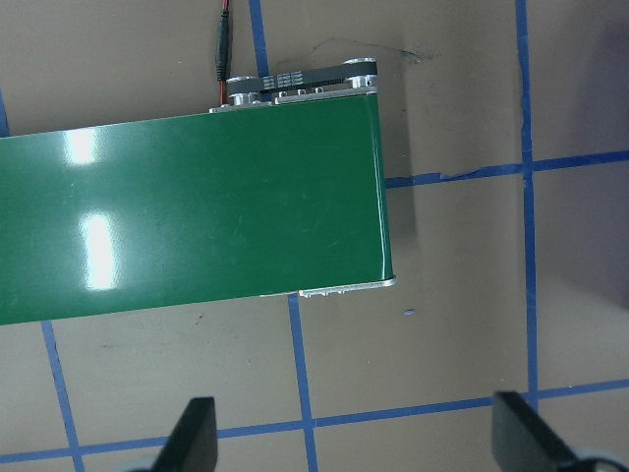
Is pixel [116, 236] more than 28 cm from where the picture was taken? Yes or no?
yes

What's the camera depth reading for pixel [476, 318]? Roughly is fine.
roughly 46 cm

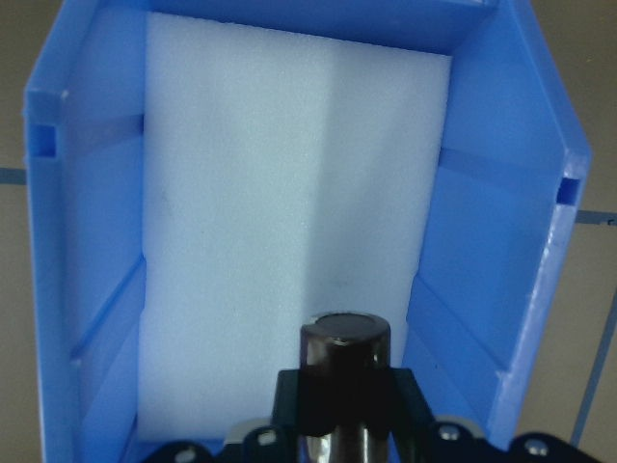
Is pixel [504, 308] more than 27 cm from where the picture was taken? Yes or no?
no

What's the camera depth reading for pixel [291, 101]? Roughly is fine.
roughly 27 cm

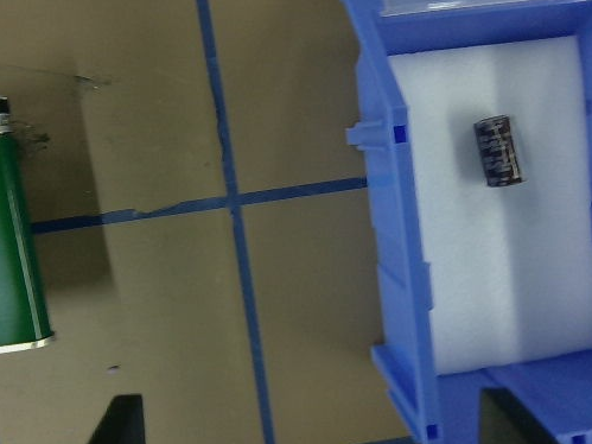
Is pixel [317, 230] more than 28 cm from where the picture was taken? Yes or no?
yes

What's the camera depth reading for pixel [61, 146]? Roughly is fine.
roughly 44 cm

